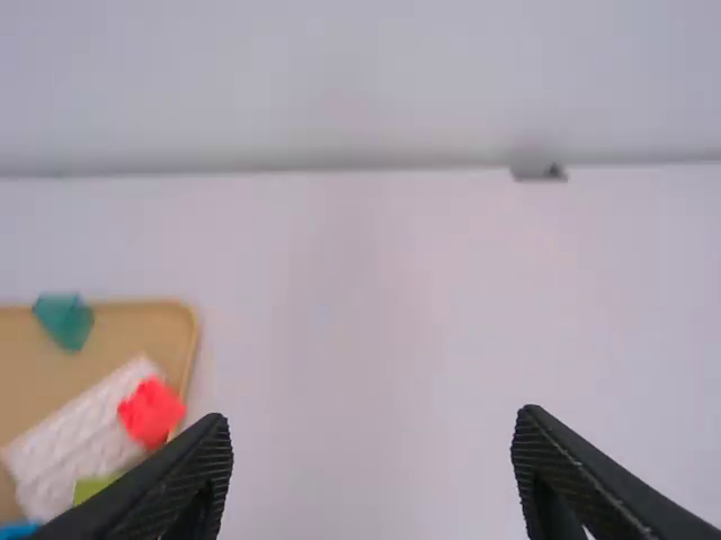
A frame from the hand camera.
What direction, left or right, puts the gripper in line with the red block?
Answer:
left
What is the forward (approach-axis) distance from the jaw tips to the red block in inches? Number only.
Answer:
5.6
